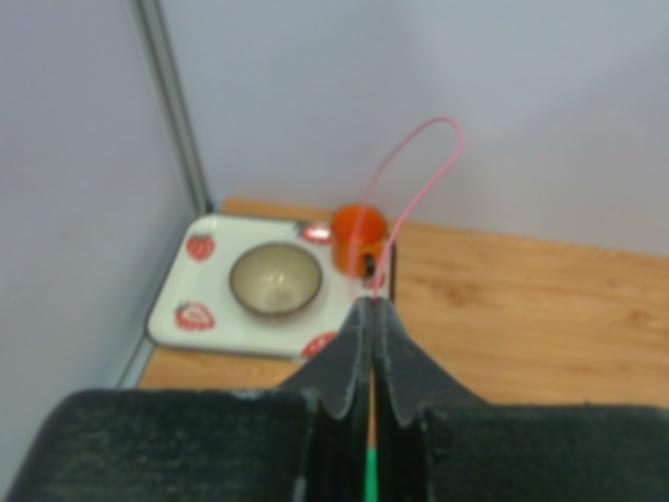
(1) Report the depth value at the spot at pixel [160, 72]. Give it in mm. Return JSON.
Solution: {"estimate_mm": 667}
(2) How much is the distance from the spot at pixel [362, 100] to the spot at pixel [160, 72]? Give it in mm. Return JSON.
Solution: {"estimate_mm": 290}
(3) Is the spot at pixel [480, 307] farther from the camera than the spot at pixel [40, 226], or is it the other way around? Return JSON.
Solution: {"estimate": "spot at pixel [480, 307]"}
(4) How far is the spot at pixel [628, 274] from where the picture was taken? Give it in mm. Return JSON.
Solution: {"estimate_mm": 753}
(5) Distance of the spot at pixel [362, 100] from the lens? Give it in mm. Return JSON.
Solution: {"estimate_mm": 667}
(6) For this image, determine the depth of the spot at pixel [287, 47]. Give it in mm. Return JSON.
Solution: {"estimate_mm": 629}
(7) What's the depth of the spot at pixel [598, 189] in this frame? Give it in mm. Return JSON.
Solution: {"estimate_mm": 704}
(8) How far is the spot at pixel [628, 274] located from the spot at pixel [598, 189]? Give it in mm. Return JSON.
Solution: {"estimate_mm": 175}
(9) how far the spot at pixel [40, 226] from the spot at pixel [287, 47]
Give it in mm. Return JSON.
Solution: {"estimate_mm": 374}
